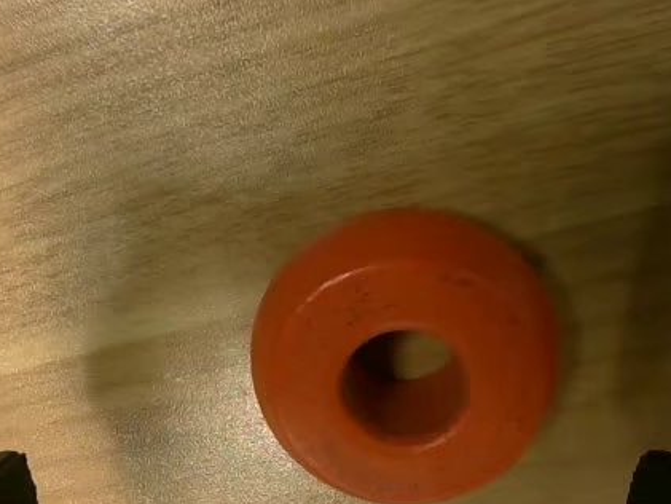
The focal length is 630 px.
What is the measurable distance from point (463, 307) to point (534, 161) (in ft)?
0.090

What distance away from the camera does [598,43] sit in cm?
8.7

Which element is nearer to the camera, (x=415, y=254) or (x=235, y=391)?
(x=415, y=254)

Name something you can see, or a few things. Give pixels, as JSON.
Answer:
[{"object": "orange ring", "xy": [493, 377]}]

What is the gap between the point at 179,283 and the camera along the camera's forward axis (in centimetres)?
10.1

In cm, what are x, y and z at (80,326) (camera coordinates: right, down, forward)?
(-4.3, 1.3, 10.4)

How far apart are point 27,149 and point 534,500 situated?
103 mm

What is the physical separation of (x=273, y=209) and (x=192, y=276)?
18 mm

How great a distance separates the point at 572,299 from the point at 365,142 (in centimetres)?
4.1

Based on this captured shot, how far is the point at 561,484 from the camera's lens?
0.108 metres

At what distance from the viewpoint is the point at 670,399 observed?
102mm

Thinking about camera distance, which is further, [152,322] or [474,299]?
[152,322]

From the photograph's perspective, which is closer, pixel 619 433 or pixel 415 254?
pixel 415 254

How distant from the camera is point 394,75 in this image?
0.294 ft

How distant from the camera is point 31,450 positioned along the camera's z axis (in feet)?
0.370

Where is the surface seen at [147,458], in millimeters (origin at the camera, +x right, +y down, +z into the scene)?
(-34, 38, 112)

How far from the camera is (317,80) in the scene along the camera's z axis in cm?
9.0

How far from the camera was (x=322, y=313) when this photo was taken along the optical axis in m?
0.080
